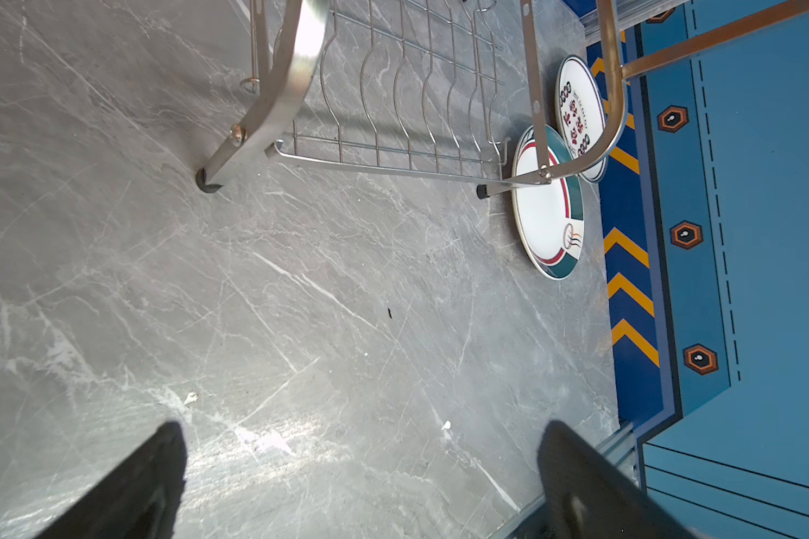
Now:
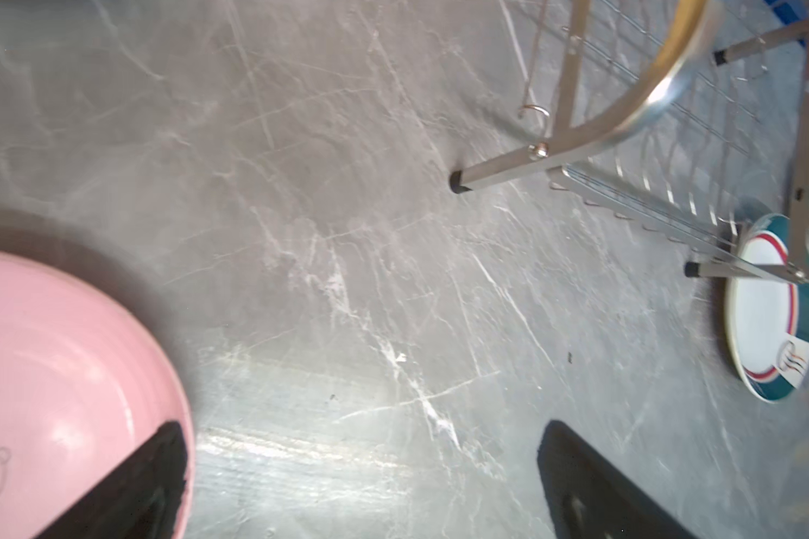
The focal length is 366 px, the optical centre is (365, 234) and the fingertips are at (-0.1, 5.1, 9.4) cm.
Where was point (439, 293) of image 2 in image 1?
[221, 308]
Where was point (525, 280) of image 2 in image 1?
[324, 258]
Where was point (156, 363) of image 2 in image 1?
out of view
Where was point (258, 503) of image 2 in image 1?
out of view
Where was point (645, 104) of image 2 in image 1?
[297, 62]
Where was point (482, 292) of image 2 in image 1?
[276, 287]
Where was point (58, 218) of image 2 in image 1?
out of view
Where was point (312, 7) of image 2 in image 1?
out of view
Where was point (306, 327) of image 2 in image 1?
[30, 423]
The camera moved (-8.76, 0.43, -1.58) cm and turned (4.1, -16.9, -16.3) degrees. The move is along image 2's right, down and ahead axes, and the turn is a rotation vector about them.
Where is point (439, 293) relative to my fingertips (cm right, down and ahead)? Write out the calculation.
Same point in image 1: (221, 308)
Lens distortion: small
With the camera's turn undone = (221, 308) rotated by (-4.1, 16.9, 16.3) degrees = (316, 303)
Shift in x = 316 - 439 = -123 px
Pixels from centre = 316 - 365 = -49 px
Depth = (focal length * move right - pixels from centre * move ahead) / shift = (366 * (-8.76) - (-49) * (-1.58)) / (-123) = (-3206.16 - 77.42) / (-123) = -3283.58 / (-123) = 26.7 cm
Right of the camera ≈ 5.4 cm
Down from the camera ≈ 4.0 cm
From the fingertips = (right, down, depth) - fingertips = (5.4, 4.0, 26.7) - (-0.1, 5.1, 9.4) = (5.5, -1.1, 17.3) cm
Is that point where the fingertips would close? no
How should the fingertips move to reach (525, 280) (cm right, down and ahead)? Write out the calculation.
Same point in image 1: (324, 258)
Lens distortion: small
With the camera's turn undone = (324, 258) rotated by (-4.1, 16.9, 16.3) degrees = (423, 287)
Shift in x = 423 - 525 = -102 px
Pixels from centre = 423 - 365 = 58 px
Depth = (focal length * move right - pixels from centre * move ahead) / shift = (366 * (-8.76) - 58 * (-1.58)) / (-102) = (-3206.16 - (-91.64)) / (-102) = -3114.52 / (-102) = 30.5 cm
Right of the camera ≈ 13.4 cm
Down from the camera ≈ 3.6 cm
From the fingertips = (right, down, depth) - fingertips = (13.4, 3.6, 30.5) - (-0.1, 5.1, 9.4) = (13.5, -1.5, 21.1) cm
Is that point where the fingertips would close? no
